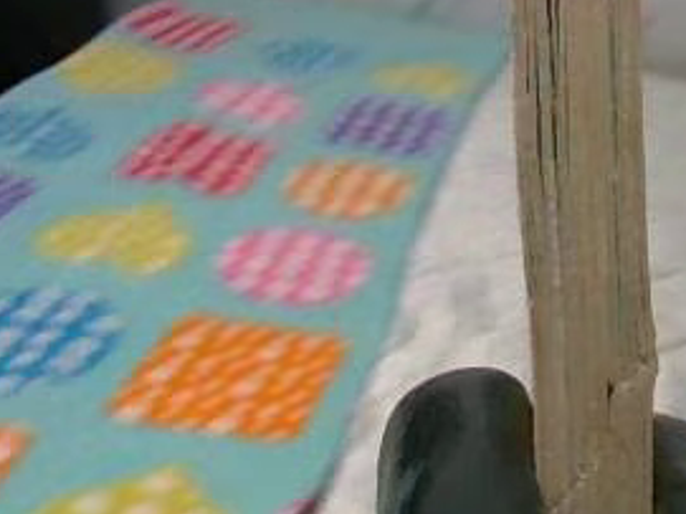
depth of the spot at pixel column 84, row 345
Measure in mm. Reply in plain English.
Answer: The spot at pixel column 84, row 345 has a depth from the camera of 785 mm.
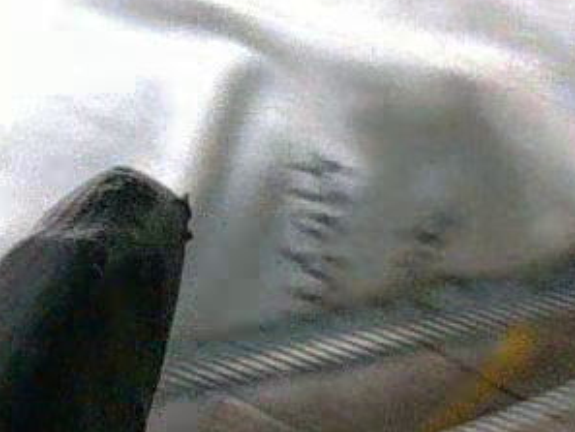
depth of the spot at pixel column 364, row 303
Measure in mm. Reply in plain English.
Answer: The spot at pixel column 364, row 303 has a depth from the camera of 316 mm.
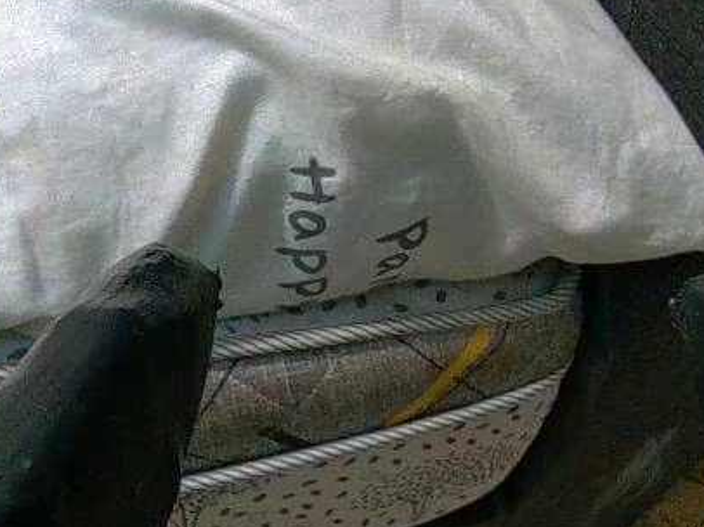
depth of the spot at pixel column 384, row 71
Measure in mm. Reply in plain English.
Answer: The spot at pixel column 384, row 71 has a depth from the camera of 248 mm.
